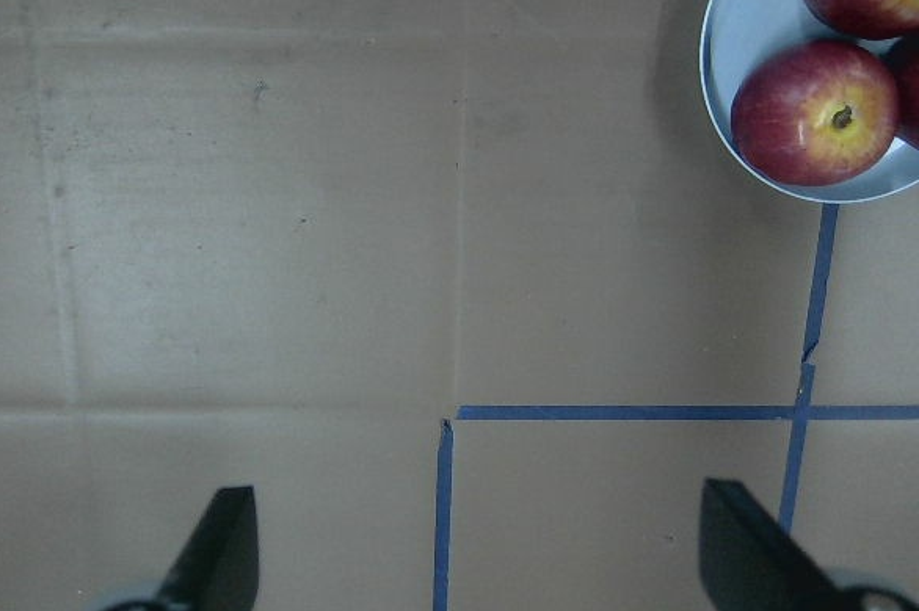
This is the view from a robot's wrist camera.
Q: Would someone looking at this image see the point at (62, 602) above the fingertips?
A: No.
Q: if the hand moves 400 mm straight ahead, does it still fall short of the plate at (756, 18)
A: no
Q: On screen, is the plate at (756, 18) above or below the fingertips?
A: The plate at (756, 18) appears above the fingertips in the 2D image.
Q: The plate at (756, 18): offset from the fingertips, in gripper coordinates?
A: Using the gripper's own axes, the move from the fingertips to the plate at (756, 18) is 0.181 m to the right, 0.159 m up and 0.282 m forward.
